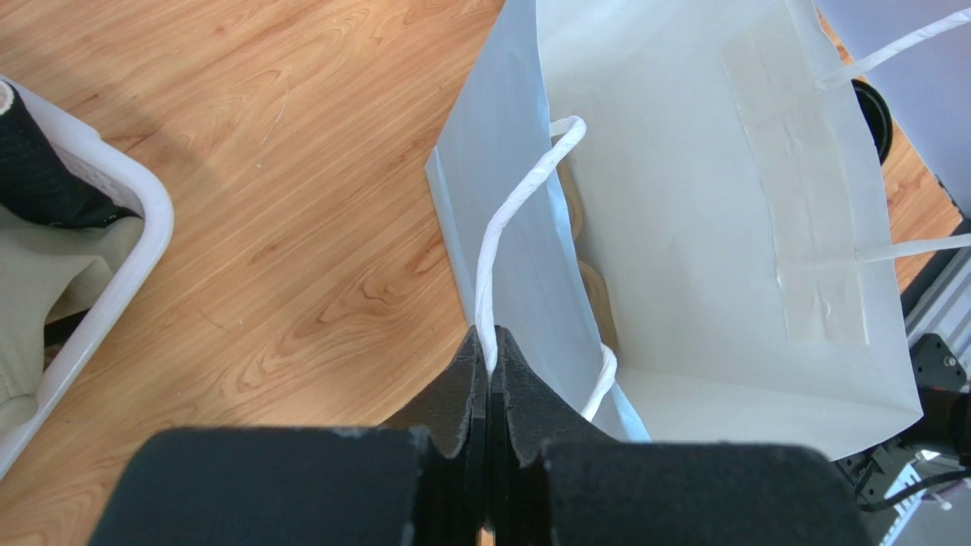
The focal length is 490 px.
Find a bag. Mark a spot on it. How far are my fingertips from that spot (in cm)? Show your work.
Where the fingertips would meet: at (490, 340), depth: about 14.9 cm
Bag: at (740, 251), depth: about 28.0 cm
Ahead = object depth - fingertip depth = 28.0 - 14.9 = 13.1 cm
Right of the fingertips: about 14.2 cm
Down from the fingertips: about -3.4 cm
Distance = sqrt(ahead^2 + right^2 + down^2) = sqrt(13.1^2 + 14.2^2 + (-3.4)^2) = 19.6 cm
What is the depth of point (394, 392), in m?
0.399
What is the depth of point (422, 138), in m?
0.425
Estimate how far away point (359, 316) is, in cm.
39.7
